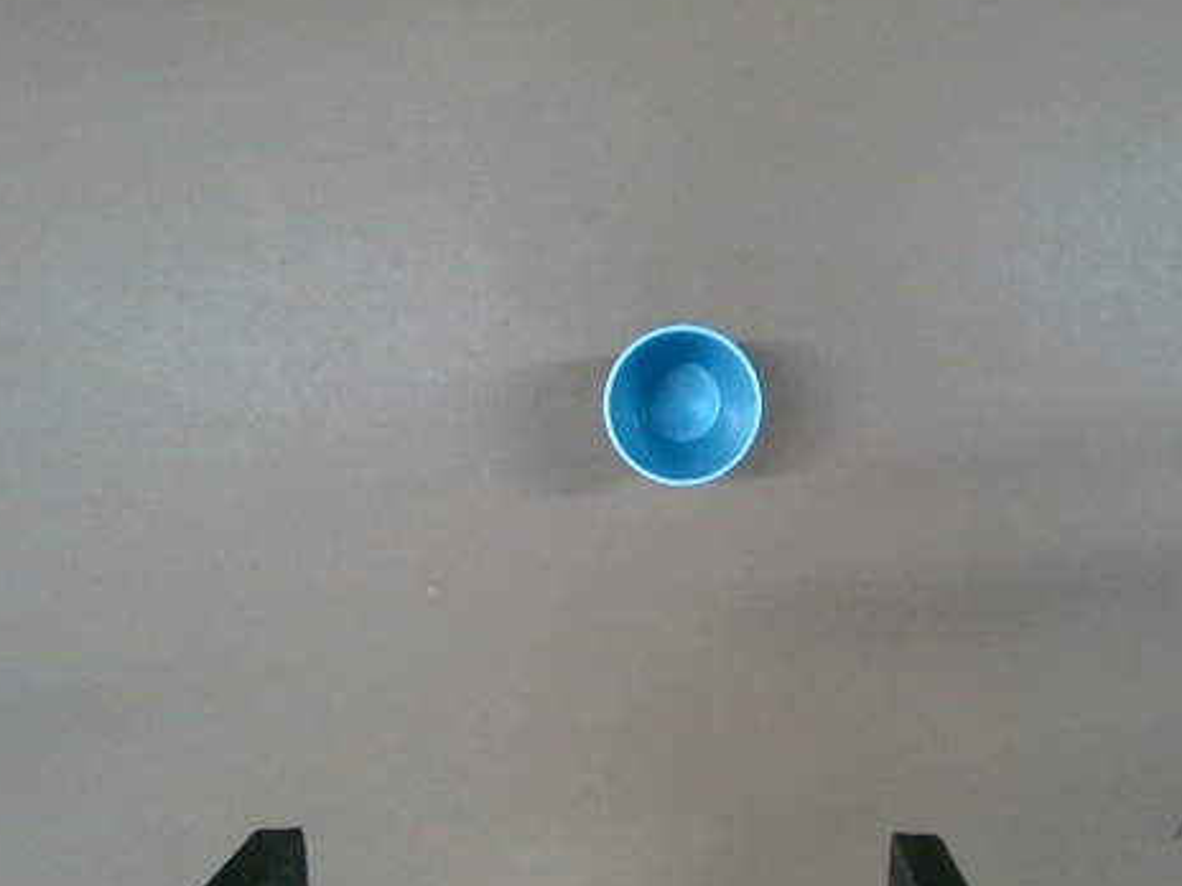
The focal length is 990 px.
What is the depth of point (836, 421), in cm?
58.7
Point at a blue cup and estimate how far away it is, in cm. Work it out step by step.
Pixel: (683, 406)
Edges: (683, 327), (683, 485)
Apparent size = 485 - 327 = 158 px
Physical size ≈ 8.3 cm
Distance from the camera = focal length × physical size / apparent size = 990 × 8.3 / 158 = 52.0 cm
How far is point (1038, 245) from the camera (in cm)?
57.4
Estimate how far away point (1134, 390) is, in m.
0.586
